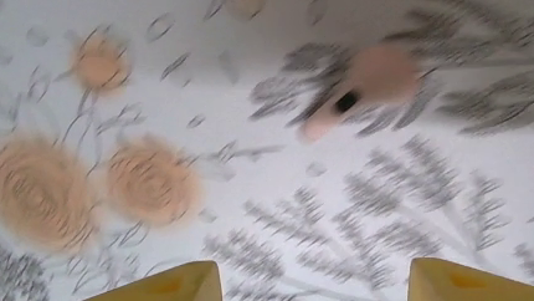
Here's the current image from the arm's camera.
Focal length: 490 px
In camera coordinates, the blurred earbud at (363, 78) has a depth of 12.3 cm.
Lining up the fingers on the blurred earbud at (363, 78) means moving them 1.3 cm to the right and 2.4 cm up.
